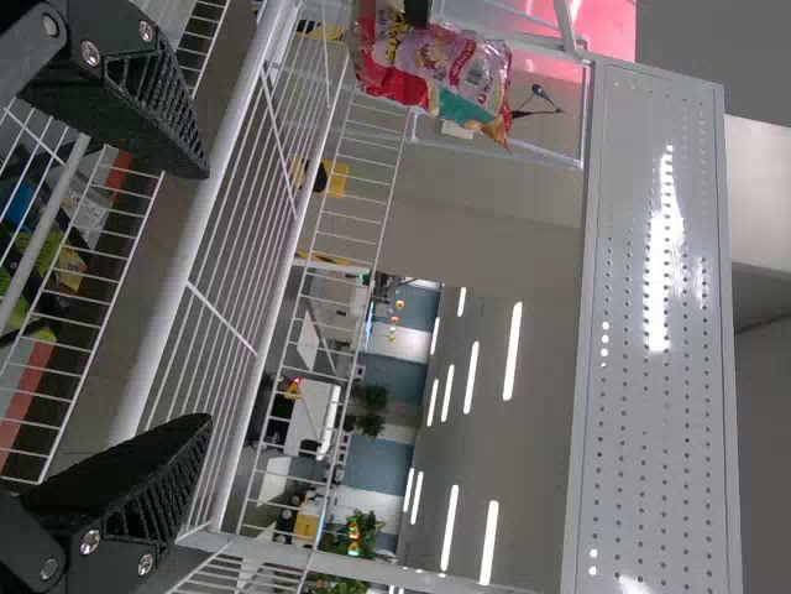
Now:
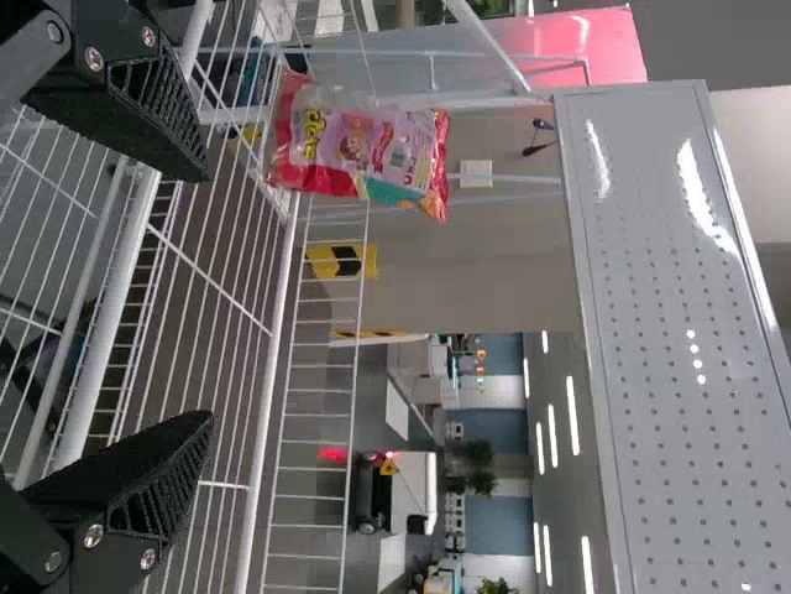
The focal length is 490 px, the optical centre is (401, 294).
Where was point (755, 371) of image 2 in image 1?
[708, 340]
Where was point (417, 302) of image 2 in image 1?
[370, 236]
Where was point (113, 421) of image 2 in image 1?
[120, 266]
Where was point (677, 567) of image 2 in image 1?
[619, 477]
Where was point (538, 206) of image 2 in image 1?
[510, 170]
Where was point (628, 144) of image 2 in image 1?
[651, 126]
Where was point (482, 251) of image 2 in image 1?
[450, 201]
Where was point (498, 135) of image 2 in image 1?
hidden
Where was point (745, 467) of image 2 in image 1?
[684, 411]
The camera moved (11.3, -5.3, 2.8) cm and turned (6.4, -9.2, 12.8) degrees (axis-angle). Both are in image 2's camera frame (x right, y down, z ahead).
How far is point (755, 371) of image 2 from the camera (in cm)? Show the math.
In image 1: (708, 340)
Lens distortion: small
Without the rotation = (708, 340) rotated by (-6.4, 9.2, -12.8) degrees = (844, 316)
Disparity in x = 844 - 755 = 89 px
Pixels from centre = 844 - 401 = 443 px
Depth = (focal length × move right - pixels from centre × move ahead) / disparity = (490 × 11.3 - 443 × 2.8) / 89 = (5537 - 1240.4) / 89 = 4296.6 / 89 = 48.3 cm
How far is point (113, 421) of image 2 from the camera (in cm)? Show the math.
In image 1: (120, 266)
Lens distortion: small
Without the rotation = (120, 266) rotated by (-6.4, 9.2, -12.8) degrees = (221, 371)
Disparity in x = 221 - 113 = 108 px
Pixels from centre = 221 - 401 = -180 px
Depth = (focal length × move right - pixels from centre × move ahead) / disparity = (490 × 11.3 - (-180) × 2.8) / 108 = (5537 - (-504)) / 108 = 6041 / 108 = 55.9 cm
